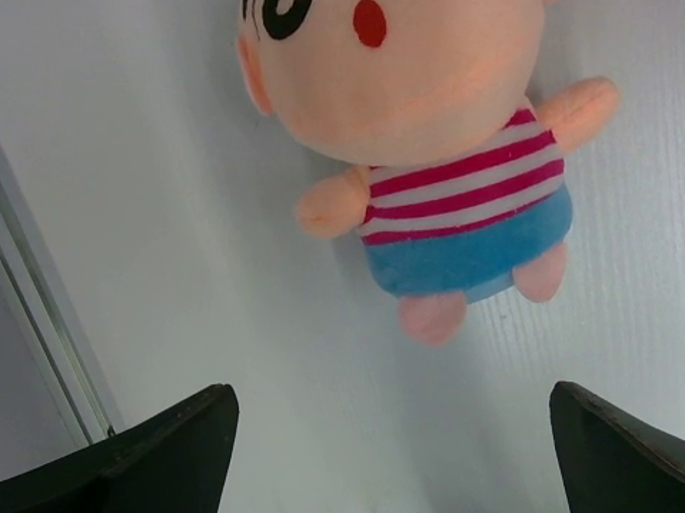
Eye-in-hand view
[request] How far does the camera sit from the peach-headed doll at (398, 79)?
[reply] 180 mm
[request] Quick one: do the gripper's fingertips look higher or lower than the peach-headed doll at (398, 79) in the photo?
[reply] lower
